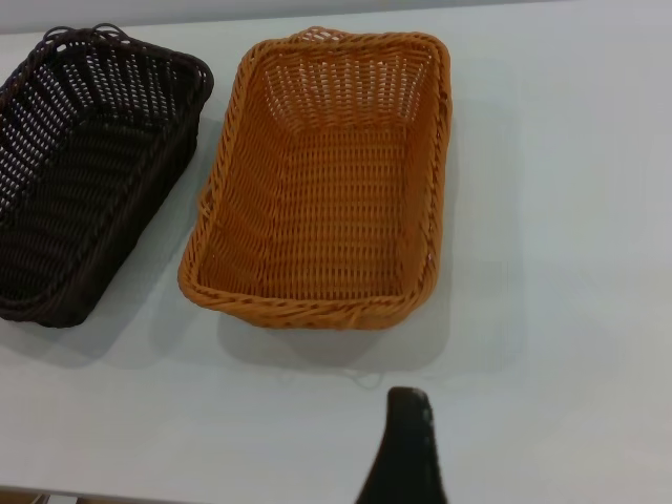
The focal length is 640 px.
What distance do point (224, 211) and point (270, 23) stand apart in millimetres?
317

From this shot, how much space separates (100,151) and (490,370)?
1.468 feet

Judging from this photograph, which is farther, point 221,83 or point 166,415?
point 221,83

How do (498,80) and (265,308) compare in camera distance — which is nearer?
(265,308)

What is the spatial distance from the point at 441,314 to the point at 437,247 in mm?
78

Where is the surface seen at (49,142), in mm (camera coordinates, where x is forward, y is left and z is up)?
(675, 294, 121)

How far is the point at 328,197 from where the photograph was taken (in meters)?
0.592

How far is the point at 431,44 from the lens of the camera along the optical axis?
21.88 inches

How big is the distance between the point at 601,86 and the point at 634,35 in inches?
3.18

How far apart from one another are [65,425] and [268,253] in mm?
215

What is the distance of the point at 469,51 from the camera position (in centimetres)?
66.8

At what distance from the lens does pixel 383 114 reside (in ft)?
2.054

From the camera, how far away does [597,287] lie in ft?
1.680

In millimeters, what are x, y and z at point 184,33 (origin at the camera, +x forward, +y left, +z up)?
(753, 171, 263)

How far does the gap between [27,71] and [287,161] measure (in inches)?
10.95

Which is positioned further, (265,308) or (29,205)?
(29,205)

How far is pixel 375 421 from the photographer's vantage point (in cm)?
48.2

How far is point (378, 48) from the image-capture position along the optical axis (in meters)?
0.574

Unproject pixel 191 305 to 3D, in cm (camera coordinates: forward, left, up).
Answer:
(55.8, 12.1, -4.2)

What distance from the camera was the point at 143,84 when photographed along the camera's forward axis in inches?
25.79

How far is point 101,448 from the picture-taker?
501 millimetres
